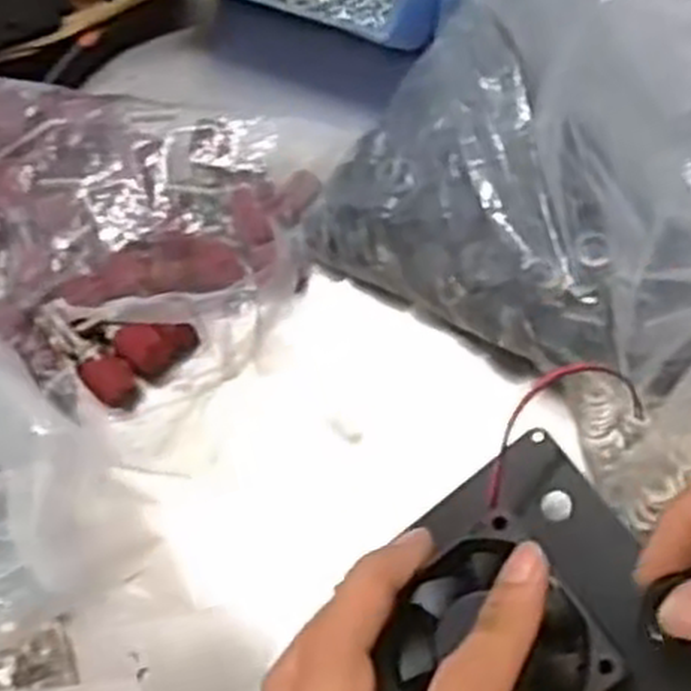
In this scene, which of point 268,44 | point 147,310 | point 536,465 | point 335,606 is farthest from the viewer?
point 268,44

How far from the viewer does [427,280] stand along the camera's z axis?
35.9 centimetres

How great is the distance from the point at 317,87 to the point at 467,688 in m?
0.302

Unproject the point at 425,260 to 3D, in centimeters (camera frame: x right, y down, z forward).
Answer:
(3.0, -3.1, 35.8)

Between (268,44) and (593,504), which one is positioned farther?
(268,44)

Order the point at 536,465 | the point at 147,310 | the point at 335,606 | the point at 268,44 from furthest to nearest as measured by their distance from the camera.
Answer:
the point at 268,44 → the point at 147,310 → the point at 536,465 → the point at 335,606

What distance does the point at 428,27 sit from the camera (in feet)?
1.303

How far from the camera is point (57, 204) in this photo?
0.397 m

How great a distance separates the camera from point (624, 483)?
0.325 metres

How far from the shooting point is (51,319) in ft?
1.229

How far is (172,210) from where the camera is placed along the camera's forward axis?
0.376m

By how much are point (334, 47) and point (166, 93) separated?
0.278ft

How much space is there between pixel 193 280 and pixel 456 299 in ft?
0.350

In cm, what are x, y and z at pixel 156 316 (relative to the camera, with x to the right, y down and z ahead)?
(-7.0, -1.1, 37.4)

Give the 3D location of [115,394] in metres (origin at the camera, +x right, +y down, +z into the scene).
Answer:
(-0.085, 0.018, 0.377)

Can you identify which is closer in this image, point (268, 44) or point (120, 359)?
point (120, 359)

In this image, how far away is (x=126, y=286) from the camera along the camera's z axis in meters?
0.379

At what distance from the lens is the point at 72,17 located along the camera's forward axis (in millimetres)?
453

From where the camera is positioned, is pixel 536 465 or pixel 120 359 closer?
pixel 536 465

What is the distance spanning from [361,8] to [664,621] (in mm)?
304

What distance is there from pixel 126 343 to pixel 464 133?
0.149 metres

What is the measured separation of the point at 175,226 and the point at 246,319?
0.145ft

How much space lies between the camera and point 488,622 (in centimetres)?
26.8
